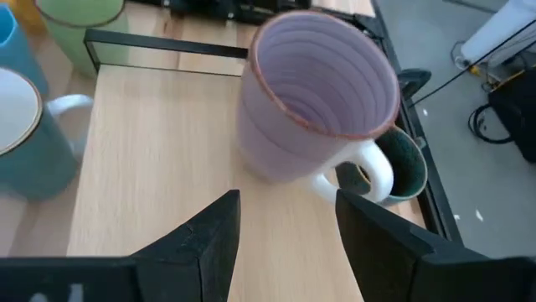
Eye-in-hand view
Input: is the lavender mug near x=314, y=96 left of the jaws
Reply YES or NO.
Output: NO
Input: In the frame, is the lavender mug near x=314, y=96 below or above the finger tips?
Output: above
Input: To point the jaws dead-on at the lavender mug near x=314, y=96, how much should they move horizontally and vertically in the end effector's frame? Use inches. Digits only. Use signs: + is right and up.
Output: (1, 1)
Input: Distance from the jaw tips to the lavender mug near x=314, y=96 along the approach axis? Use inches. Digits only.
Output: 4
